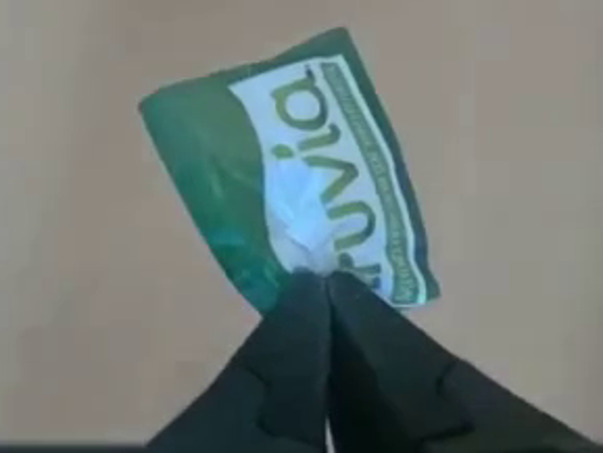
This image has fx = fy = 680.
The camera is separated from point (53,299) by 200 mm.
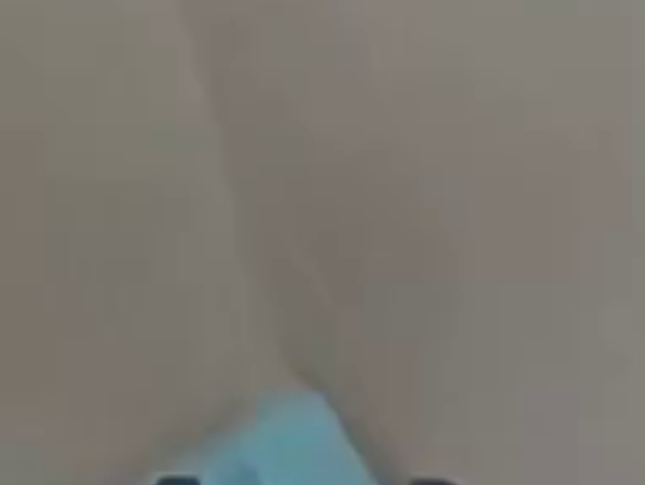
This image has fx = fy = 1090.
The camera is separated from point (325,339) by 130 mm.
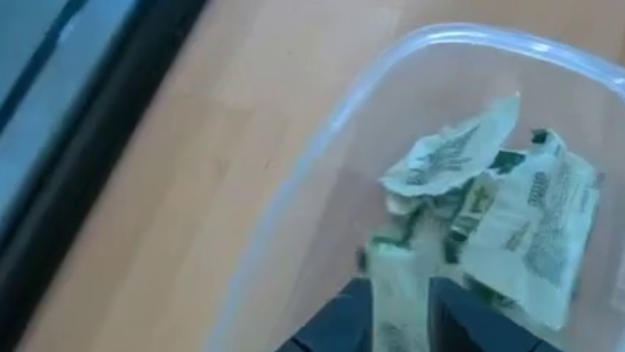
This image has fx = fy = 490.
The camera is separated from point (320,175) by 201 mm.
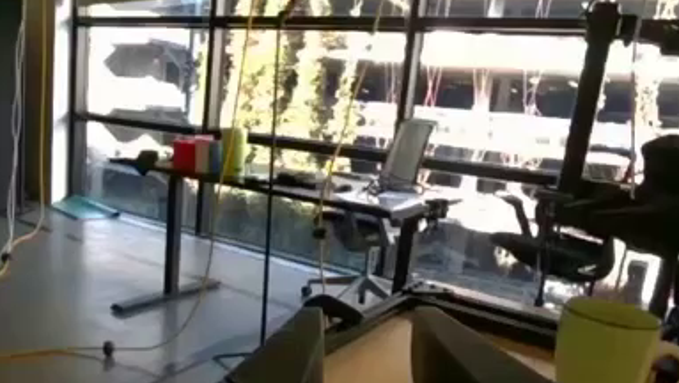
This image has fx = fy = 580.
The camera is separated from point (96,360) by 2183 mm.
